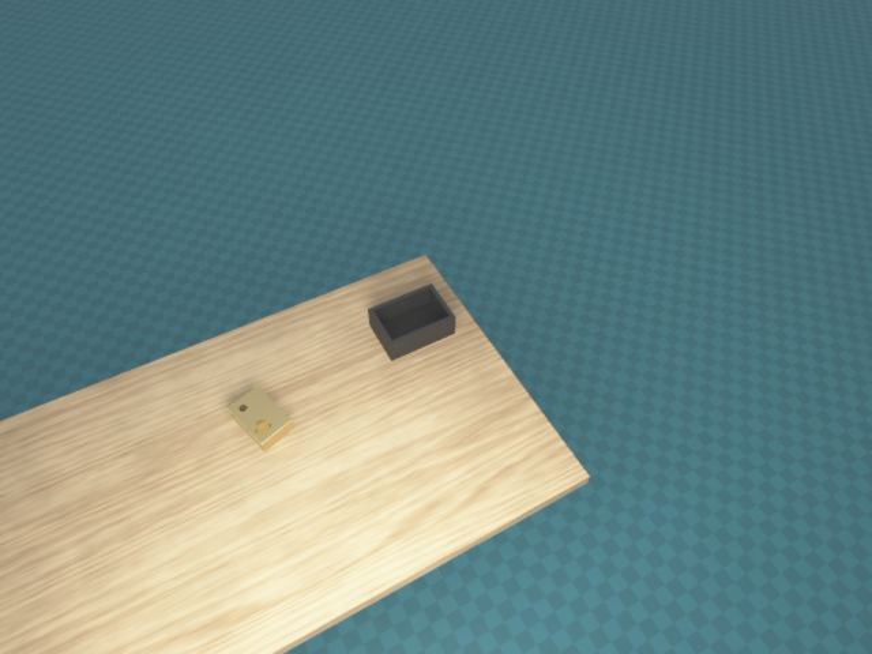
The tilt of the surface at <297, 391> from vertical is 90°.
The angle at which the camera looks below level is 53°.
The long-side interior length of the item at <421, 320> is 4.1 inches.
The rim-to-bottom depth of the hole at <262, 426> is 0.7 inches.
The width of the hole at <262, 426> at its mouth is 1.0 inches.
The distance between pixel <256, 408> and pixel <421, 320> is 12.0 inches.
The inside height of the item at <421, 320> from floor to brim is 1.5 inches.
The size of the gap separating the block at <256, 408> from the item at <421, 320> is 7.3 inches.
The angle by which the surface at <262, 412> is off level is 1°.
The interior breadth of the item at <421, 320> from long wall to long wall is 2.7 inches.
